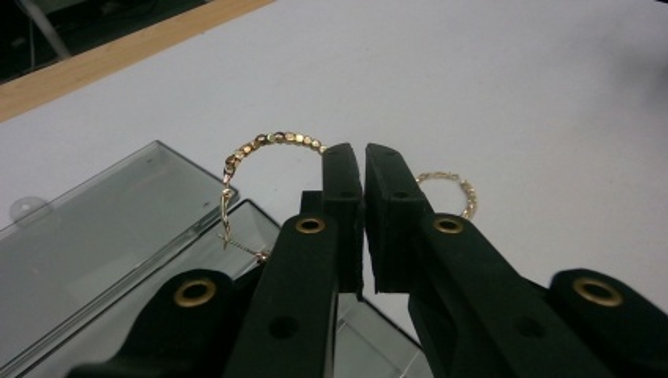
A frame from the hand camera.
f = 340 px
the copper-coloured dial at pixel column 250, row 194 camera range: not in the image
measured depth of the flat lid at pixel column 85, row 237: 0.218 m
